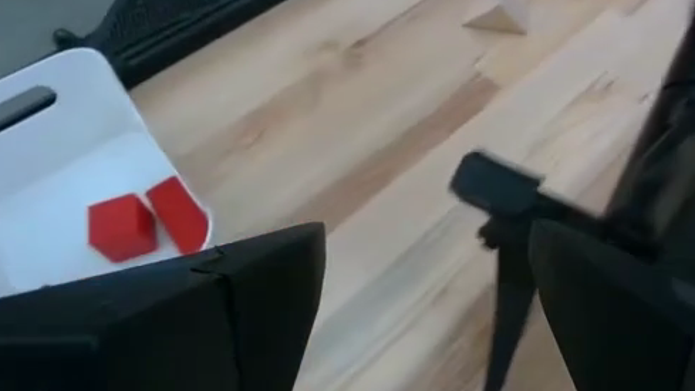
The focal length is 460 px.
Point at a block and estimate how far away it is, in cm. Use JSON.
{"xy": [121, 221], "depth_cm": 28.7}
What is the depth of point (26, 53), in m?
1.667
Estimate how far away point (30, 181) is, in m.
0.342
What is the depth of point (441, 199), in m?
0.325
